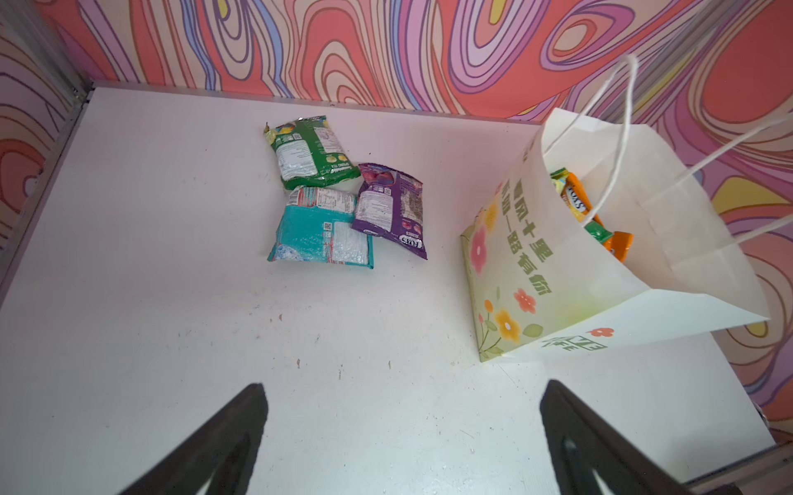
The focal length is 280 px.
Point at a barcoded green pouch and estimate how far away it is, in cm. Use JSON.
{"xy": [315, 163], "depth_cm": 47.4}
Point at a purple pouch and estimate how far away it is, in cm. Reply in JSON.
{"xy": [389, 212], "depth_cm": 44.5}
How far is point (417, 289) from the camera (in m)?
0.447
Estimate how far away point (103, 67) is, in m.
0.490
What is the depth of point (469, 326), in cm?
44.1
